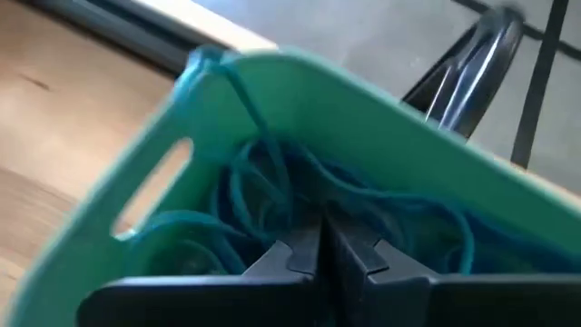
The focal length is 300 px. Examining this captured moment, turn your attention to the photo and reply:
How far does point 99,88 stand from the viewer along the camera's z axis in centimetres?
13.7

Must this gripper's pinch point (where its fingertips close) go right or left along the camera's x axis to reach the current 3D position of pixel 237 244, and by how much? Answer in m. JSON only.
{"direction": "left", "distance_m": 0.031}

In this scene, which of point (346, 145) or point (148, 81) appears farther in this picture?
point (148, 81)

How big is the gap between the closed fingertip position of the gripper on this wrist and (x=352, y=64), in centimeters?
116.4

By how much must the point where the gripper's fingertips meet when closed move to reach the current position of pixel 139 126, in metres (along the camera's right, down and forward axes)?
(-0.082, -0.036, 0.025)

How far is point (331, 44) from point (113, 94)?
117.0cm

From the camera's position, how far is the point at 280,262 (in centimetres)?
6.1

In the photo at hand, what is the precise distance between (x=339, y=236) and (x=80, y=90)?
0.452ft

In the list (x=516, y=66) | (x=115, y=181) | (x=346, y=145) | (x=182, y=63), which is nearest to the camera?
(x=115, y=181)

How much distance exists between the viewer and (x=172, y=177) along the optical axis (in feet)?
0.423

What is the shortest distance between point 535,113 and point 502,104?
5.77 inches

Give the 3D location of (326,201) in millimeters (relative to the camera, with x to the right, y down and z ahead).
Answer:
(10, 13, 103)

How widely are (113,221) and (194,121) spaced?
33 mm

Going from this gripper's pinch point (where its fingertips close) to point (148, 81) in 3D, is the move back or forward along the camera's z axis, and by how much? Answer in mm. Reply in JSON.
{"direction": "forward", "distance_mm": 32}

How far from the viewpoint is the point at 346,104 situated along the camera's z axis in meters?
0.088

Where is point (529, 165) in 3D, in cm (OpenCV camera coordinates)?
(91.1, 0.6, 113.9)

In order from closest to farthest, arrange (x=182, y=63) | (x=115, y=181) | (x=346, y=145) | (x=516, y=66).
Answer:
(x=115, y=181), (x=346, y=145), (x=182, y=63), (x=516, y=66)

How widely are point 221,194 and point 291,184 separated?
2.6cm

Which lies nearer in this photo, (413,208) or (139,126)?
(413,208)

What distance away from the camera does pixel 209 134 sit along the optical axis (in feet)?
0.299

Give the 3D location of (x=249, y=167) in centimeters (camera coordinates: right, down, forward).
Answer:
(-1.7, 0.1, 10.5)

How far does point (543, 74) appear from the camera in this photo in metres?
1.279

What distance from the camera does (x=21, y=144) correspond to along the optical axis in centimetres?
12.6

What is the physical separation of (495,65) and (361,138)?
5.9 centimetres

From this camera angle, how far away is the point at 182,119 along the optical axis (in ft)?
0.257

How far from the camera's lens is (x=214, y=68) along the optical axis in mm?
77

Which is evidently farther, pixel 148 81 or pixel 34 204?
pixel 148 81
